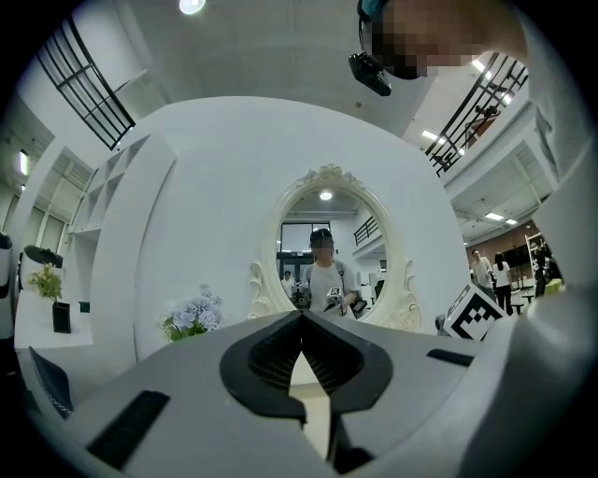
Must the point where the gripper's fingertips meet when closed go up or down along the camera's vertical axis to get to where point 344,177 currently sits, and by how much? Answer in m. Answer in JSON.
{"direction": "up", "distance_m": 0.323}

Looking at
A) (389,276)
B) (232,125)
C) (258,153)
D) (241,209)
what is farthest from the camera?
(232,125)

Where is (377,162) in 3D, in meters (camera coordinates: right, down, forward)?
(0.448, -0.429, 0.670)

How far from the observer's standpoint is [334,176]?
0.57 m

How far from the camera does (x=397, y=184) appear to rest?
62.7cm

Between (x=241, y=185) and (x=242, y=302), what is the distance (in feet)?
1.70

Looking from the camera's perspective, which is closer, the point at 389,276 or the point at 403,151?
the point at 389,276

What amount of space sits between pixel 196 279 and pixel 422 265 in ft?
3.16

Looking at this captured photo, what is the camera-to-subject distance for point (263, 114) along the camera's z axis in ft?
2.73

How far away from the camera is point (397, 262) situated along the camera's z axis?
0.48 meters

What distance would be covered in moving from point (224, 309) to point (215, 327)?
19.4 centimetres

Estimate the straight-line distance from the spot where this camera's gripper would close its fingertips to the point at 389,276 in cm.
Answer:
52.4

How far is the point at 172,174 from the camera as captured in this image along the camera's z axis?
0.68 metres

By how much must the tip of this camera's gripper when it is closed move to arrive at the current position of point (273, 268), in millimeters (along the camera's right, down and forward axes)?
(-93, 48, 367)

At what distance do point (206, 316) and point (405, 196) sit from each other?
36.60 inches

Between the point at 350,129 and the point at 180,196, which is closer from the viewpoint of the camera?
the point at 180,196

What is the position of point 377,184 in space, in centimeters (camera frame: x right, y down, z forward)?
(39.7, -27.4, 61.9)

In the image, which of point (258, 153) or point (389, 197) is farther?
point (258, 153)

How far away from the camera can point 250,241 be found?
1.755 feet

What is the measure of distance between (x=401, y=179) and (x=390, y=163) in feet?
0.39

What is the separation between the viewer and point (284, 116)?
813 mm

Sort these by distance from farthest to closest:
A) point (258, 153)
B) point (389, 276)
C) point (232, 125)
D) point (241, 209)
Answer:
point (232, 125) > point (258, 153) > point (241, 209) > point (389, 276)

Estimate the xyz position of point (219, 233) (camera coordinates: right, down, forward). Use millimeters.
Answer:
(-331, -23, 547)

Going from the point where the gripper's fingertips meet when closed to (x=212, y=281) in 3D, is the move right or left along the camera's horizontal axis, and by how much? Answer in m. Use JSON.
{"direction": "left", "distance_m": 0.340}

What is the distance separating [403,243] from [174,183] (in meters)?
1.24

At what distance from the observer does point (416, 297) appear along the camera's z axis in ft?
1.47

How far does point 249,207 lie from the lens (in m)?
0.58
